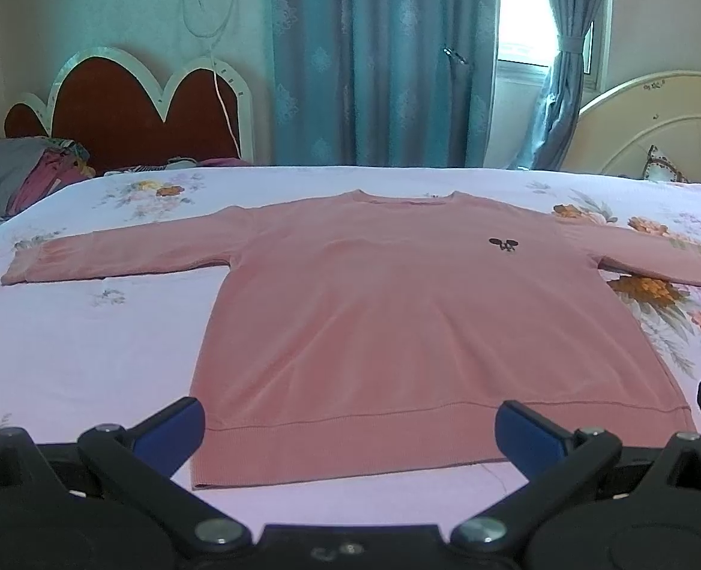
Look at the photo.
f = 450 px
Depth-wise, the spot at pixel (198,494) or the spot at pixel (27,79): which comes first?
spot at pixel (198,494)
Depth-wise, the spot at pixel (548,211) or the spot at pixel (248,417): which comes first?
spot at pixel (248,417)
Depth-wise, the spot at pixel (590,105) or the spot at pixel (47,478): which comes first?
spot at pixel (47,478)
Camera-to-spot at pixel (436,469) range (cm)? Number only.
31.0
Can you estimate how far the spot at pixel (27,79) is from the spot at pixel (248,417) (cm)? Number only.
236.9
